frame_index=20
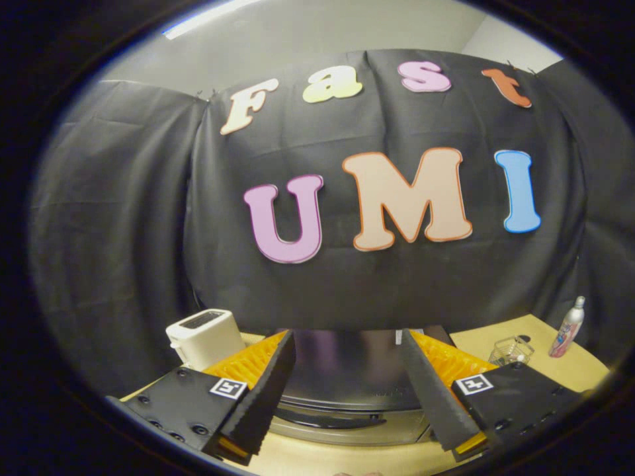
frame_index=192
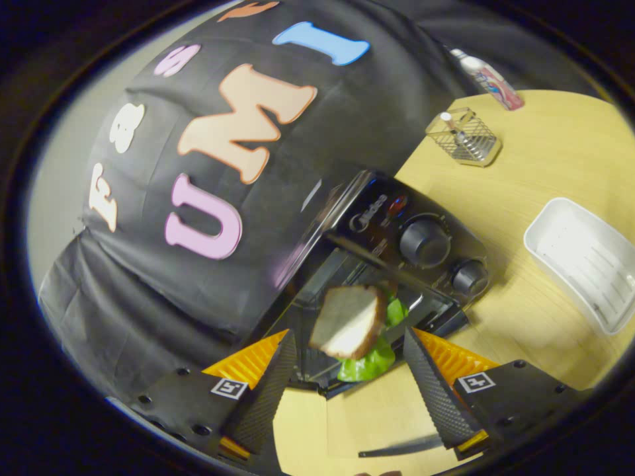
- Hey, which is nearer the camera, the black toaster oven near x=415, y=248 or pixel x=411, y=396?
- The black toaster oven near x=415, y=248
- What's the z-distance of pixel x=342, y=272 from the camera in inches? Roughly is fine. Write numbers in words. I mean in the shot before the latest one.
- Twenty-six inches
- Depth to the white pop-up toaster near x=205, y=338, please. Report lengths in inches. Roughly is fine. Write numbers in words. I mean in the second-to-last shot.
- Eighteen inches
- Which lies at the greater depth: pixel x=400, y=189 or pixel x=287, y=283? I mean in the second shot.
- Pixel x=287, y=283
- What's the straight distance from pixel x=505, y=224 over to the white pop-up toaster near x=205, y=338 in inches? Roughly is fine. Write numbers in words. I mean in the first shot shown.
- Thirty-eight inches
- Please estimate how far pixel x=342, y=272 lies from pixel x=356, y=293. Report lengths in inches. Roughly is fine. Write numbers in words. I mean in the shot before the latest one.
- Four inches
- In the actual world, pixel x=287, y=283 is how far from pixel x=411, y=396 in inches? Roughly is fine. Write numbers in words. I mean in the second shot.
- Eight inches
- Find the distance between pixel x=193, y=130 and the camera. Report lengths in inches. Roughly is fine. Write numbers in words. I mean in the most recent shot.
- Twenty-one inches
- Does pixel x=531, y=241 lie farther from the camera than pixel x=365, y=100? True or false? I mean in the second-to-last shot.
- False
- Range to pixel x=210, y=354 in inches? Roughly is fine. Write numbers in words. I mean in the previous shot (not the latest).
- Eighteen inches
